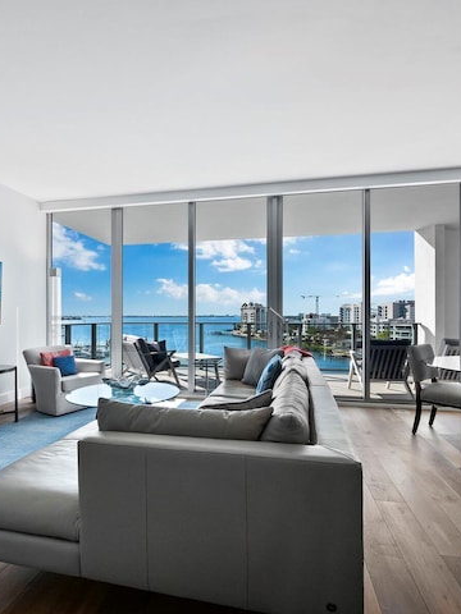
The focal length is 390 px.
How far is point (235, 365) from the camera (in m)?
4.229
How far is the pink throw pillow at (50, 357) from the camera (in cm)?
453.5
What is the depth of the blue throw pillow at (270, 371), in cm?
312.1
